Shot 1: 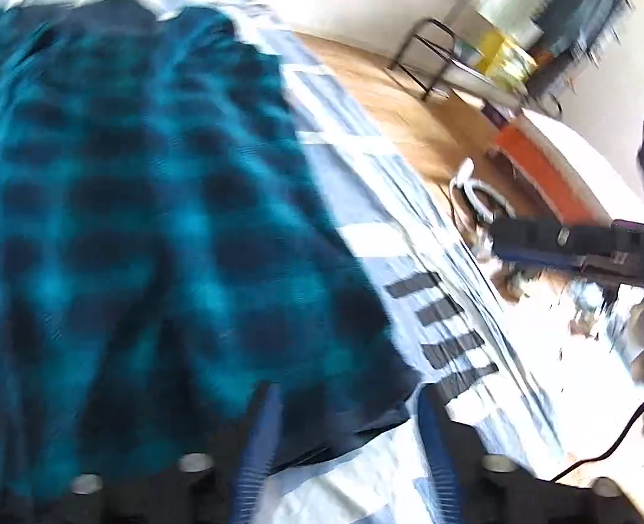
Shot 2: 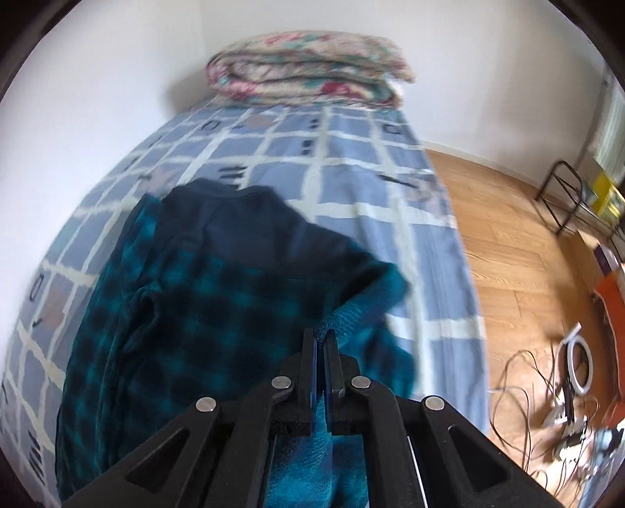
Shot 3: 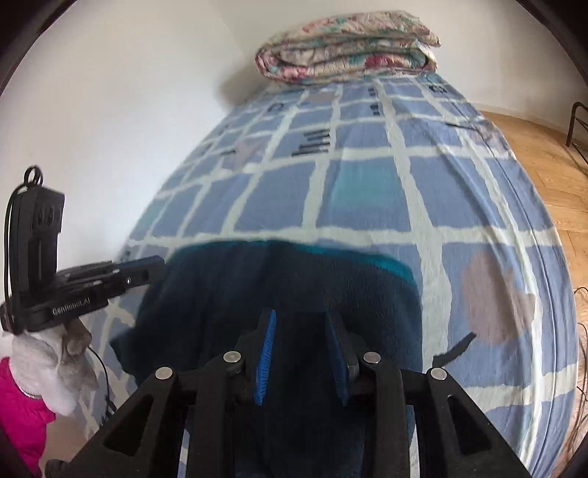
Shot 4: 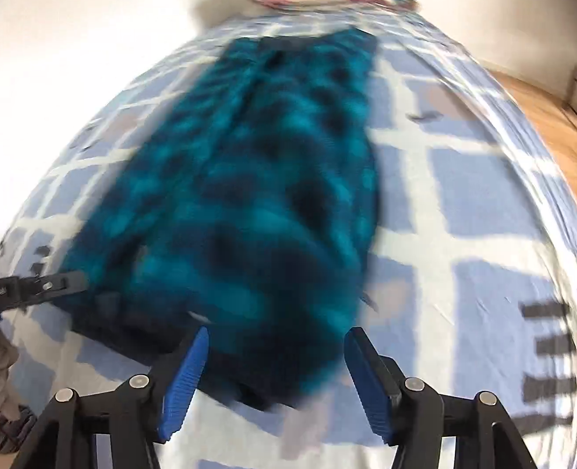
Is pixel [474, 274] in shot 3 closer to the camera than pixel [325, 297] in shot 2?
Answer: Yes
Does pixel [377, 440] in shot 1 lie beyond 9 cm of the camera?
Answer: Yes
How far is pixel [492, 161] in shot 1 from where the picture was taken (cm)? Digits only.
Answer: 150.3
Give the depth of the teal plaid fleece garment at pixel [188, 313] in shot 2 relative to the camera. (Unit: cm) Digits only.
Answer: 26.6
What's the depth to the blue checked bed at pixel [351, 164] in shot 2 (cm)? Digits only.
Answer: 46.8
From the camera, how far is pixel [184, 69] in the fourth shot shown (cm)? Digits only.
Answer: 57.5
